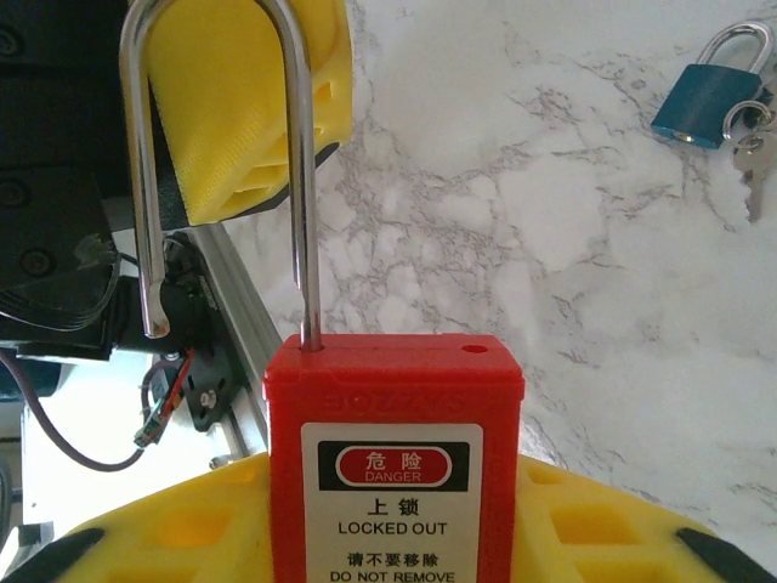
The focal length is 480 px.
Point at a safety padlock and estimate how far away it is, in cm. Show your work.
Location: (708, 90)
Edges: (692, 64), (742, 100)
Size in the image = sqrt((742 - 692)**2 + (100 - 64)**2) = 62 px
Actual size ~ 2.2 cm
Depth = focal length * actual size / size in the image = 480 * 2.2 / 62 = 17.0 cm
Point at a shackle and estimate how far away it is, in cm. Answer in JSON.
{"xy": [130, 33], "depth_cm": 7.9}
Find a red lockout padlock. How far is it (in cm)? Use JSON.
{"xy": [395, 425], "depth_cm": 6.9}
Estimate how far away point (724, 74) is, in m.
0.163
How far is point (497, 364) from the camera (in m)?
0.071
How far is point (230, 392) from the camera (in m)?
0.362
